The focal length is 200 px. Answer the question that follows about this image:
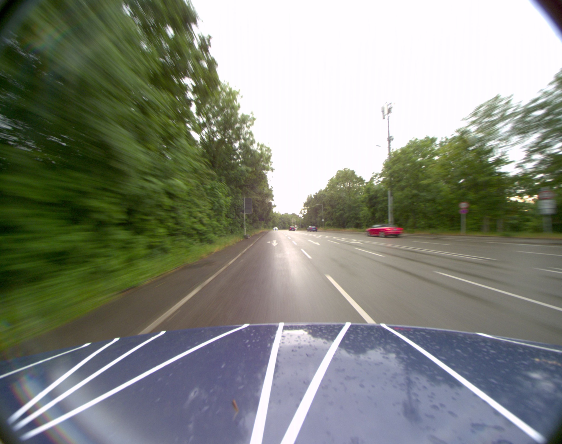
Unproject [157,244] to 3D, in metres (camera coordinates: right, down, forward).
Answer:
(-4.39, 0.72, 6.92)

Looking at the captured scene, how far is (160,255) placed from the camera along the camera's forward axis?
6905 millimetres

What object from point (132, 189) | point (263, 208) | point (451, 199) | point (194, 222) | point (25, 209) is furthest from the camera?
point (263, 208)

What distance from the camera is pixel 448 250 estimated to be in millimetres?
10209

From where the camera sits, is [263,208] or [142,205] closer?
[142,205]

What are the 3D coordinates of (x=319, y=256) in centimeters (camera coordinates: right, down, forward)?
(179, 155, 942)

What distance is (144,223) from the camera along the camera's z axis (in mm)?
5887

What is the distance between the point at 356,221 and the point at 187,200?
118ft

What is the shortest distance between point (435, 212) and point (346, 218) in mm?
22985

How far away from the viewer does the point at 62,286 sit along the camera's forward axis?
3.44m

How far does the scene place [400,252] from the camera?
397 inches

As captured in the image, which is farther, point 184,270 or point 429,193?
point 429,193

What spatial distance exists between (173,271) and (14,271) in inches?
139

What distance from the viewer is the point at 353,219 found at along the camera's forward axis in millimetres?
40293

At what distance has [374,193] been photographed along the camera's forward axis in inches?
1181

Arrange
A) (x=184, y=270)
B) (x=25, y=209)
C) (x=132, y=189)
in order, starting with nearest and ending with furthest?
(x=25, y=209)
(x=132, y=189)
(x=184, y=270)

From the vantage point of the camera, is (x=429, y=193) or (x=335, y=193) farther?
(x=335, y=193)

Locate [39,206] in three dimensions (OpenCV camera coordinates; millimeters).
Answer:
(-4215, -312, 3424)

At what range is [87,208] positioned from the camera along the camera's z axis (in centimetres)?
394

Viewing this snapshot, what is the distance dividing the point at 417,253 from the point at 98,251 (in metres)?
11.9

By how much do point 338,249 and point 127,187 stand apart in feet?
33.9

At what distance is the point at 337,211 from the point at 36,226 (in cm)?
4710

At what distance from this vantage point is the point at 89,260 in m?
4.28
